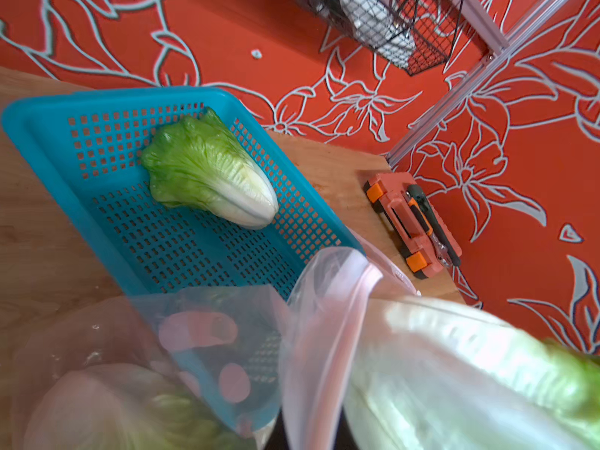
Input: Pixel 240,81 further away than pixel 49,216? (yes/no)
Output: Yes
Input: From this vantage point, how far off is pixel 317,195, in inches? Leave out the unit.
Output: 15.1
Input: camera to pixel 300,409 distance pls
[inches] Leave out the unit.
Output: 2.7
Input: Depth reading at pixel 569,98, in inches? Leave out the unit.
Output: 20.9
Input: Estimate how far from the lens pixel 471,30 is. [inches] Leave out the unit.
Output: 21.8
Input: In this image, is pixel 234,265 over 10 in away from the camera? (yes/no)
Output: Yes
